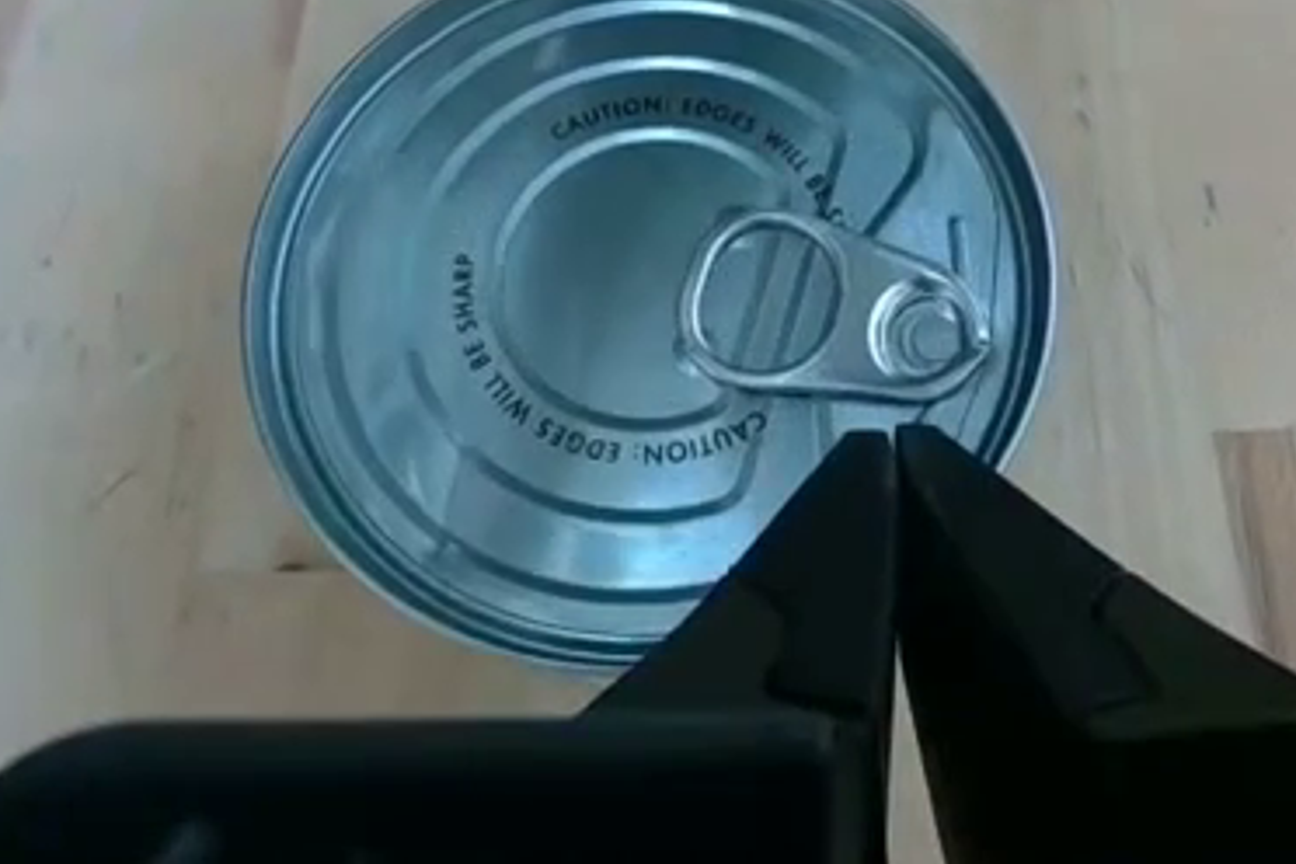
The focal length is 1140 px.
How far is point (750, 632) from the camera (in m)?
0.07
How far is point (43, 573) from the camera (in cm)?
14.2
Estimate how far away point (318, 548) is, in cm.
14.3
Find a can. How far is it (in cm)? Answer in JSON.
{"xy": [653, 252], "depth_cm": 13.0}
